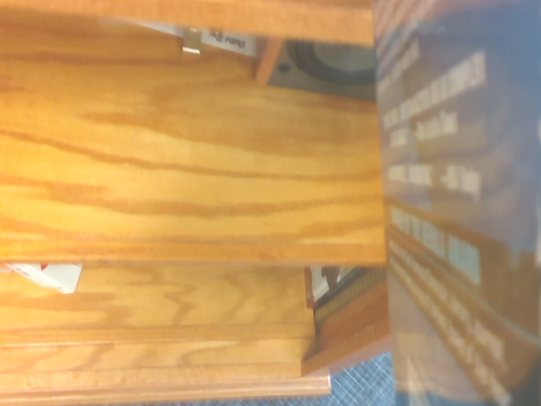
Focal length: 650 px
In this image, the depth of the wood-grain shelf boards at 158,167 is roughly 22.5 inches.
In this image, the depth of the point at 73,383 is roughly 33.9 inches.
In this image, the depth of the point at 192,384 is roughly 35.4 inches.
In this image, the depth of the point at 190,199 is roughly 22.4 inches.
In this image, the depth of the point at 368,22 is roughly 9.9 inches.
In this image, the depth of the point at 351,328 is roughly 31.9 inches.
